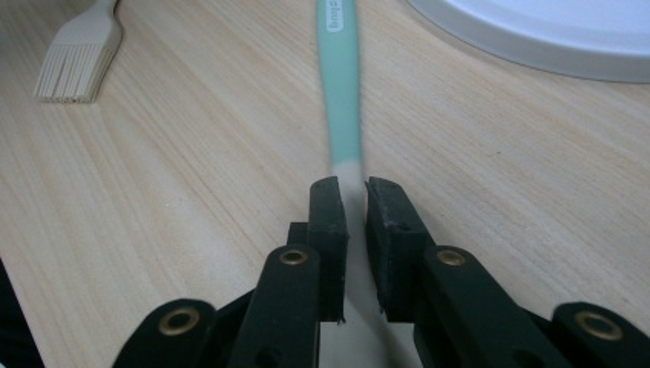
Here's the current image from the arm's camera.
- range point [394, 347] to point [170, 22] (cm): 17.7
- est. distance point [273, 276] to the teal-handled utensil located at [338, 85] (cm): 9.1
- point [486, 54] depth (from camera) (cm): 13.3
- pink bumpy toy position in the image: Not in frame.
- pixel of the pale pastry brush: [82, 52]
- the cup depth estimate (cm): Not in frame.
